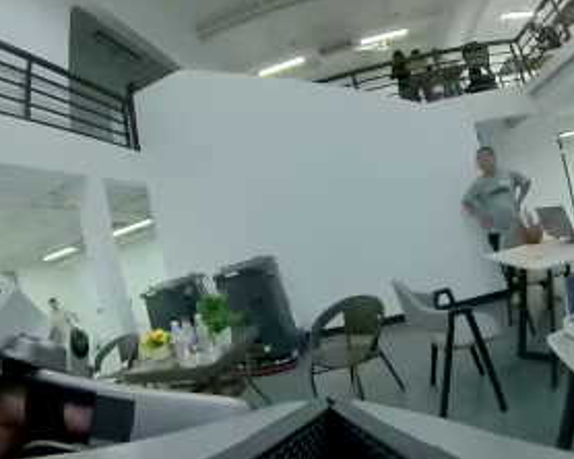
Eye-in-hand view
depth at pixel (x=238, y=166) - 3.6 m.
pixel (x=89, y=174) depth from viewpoint - 3.2 m.
pixel (x=541, y=195) depth (from camera) - 4.7 m.
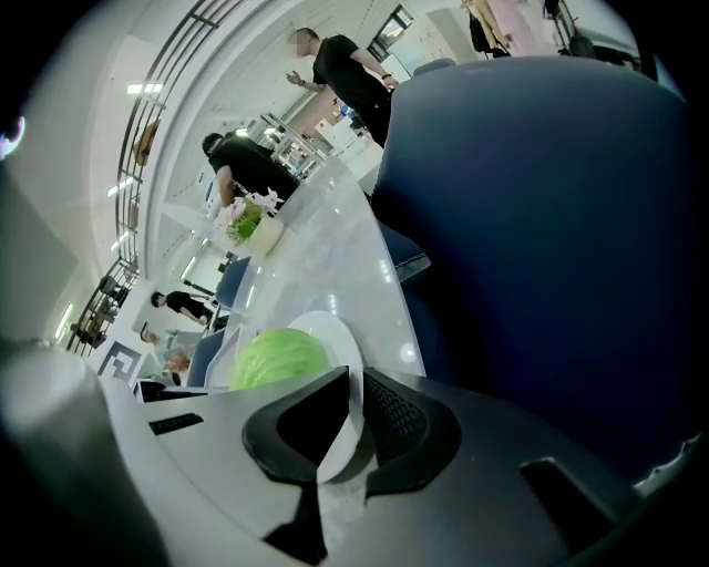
depth at pixel (x=331, y=168) - 0.5 m.
pixel (x=310, y=306) depth from viewpoint - 0.2 m.
pixel (x=315, y=259) depth (from camera) - 0.2 m.
